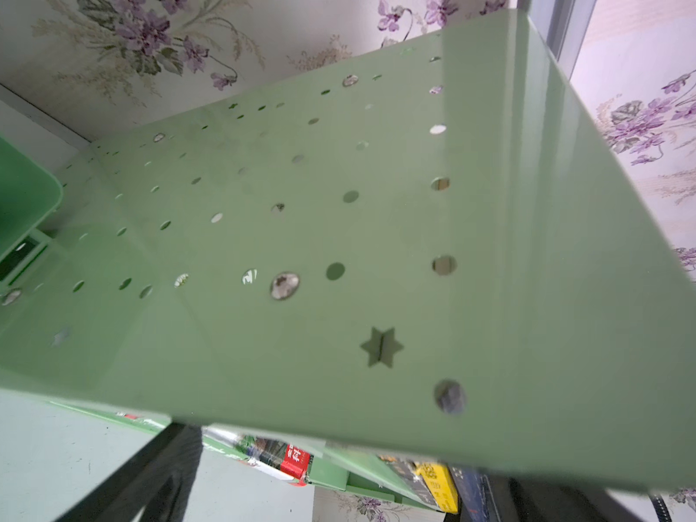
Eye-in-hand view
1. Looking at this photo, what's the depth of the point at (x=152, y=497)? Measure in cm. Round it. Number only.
7
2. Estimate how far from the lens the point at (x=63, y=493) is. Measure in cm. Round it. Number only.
24
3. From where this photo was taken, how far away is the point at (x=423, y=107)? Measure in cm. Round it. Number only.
12
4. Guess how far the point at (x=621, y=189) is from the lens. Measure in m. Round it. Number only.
0.07
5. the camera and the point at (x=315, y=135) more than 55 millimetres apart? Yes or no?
Yes.
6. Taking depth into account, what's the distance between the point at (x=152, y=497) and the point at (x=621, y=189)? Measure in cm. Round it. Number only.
13
